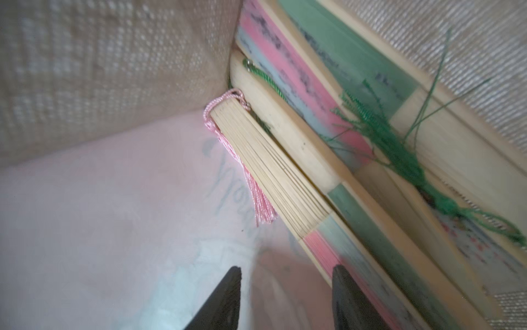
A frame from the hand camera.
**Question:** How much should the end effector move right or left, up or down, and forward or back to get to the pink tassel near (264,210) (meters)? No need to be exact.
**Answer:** Left by 0.00 meters; up by 0.00 meters; forward by 0.04 meters.

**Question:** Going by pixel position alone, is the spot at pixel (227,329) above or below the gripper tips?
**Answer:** Below.

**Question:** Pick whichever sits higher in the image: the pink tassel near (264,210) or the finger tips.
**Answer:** The pink tassel near (264,210).

